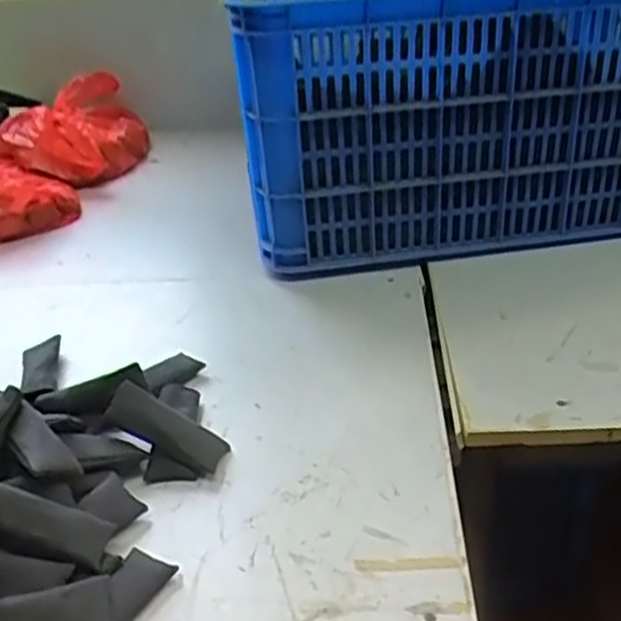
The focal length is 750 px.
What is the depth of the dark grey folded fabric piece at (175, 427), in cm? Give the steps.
Endpoints: (112, 397), (220, 460)
Actual span ≈ 10.6 cm
Span in the image = √((220 − 112)² + (460 − 397)²) = 125 px
Distance from the camera = focal length × actual span ÷ span in the image = 750 × 10.6 ÷ 125 = 63.6 cm
